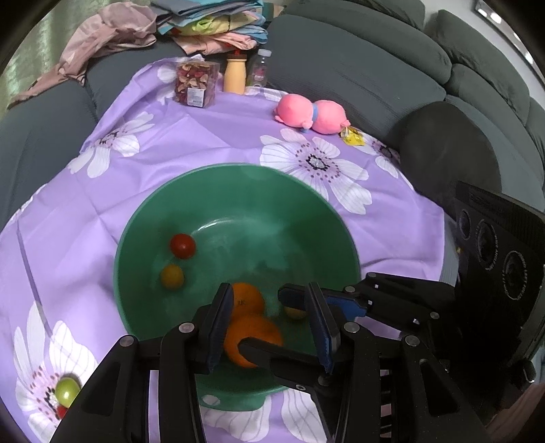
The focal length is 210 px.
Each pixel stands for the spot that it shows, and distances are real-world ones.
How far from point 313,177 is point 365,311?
0.904 feet

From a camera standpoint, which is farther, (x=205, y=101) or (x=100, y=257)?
(x=205, y=101)

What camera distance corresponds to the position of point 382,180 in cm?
41.3

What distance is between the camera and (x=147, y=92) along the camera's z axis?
0.34 meters

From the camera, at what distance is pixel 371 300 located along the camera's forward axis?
0.12 m

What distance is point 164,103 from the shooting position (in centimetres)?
40.5

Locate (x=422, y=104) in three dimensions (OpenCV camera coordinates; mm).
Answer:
(444, -382, 410)

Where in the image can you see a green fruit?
(66, 390)

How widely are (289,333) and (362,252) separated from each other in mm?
154

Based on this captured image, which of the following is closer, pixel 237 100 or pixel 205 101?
pixel 205 101

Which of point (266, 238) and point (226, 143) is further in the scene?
point (226, 143)

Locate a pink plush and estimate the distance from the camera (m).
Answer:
[312, 114], 0.422 m

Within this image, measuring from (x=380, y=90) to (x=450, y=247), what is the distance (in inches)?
18.21

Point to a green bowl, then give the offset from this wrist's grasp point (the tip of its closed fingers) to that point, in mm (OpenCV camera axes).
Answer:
(218, 191), offset (-57, -80, 88)

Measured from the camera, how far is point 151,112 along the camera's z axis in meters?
0.39

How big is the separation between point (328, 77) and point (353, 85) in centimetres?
7.5

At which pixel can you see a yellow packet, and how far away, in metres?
[353,136], 0.494 metres

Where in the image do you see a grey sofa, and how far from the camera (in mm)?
[358, 68], 439 mm

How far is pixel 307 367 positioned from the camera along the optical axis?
0.08 m

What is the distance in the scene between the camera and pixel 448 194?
0.41m

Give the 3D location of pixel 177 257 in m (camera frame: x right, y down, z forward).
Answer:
(-0.103, 0.026, 0.214)

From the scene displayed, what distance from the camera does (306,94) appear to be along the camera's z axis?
1.722 feet

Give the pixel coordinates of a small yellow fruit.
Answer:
(295, 312)
